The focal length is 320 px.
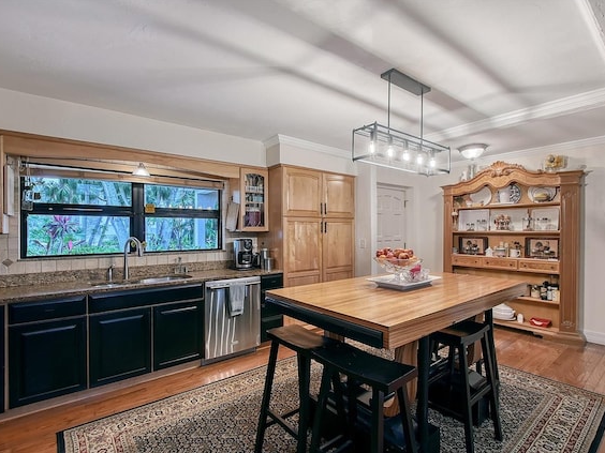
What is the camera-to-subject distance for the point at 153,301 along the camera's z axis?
2895 mm

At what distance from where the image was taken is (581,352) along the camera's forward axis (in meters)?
3.33

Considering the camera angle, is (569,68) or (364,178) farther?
(364,178)

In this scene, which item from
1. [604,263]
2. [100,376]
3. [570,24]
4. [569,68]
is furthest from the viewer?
[604,263]

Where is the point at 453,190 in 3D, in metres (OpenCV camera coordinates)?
(2.19, -0.53, 4.62)

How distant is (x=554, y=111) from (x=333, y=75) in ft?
6.69

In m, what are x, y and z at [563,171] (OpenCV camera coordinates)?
(3.05, -0.64, 3.67)

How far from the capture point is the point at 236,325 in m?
3.36

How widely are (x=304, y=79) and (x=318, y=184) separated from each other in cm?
191

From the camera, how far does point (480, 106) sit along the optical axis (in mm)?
2802

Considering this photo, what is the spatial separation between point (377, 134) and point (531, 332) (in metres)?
3.44

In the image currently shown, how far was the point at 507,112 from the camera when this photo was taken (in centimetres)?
296

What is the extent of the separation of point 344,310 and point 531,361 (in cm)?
269

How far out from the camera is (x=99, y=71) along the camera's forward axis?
7.41ft

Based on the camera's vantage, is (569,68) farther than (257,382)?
No

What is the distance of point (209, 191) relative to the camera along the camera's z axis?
393 centimetres

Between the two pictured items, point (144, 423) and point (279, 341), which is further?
point (144, 423)

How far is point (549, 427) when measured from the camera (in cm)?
210

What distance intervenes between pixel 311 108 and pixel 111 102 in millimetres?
1711

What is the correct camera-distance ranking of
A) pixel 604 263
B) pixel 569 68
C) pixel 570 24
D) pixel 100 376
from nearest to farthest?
1. pixel 570 24
2. pixel 569 68
3. pixel 100 376
4. pixel 604 263

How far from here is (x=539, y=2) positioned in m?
1.54

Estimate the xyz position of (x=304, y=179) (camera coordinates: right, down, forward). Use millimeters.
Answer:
(25, -587, 4012)

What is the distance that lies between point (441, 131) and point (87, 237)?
3.80 meters
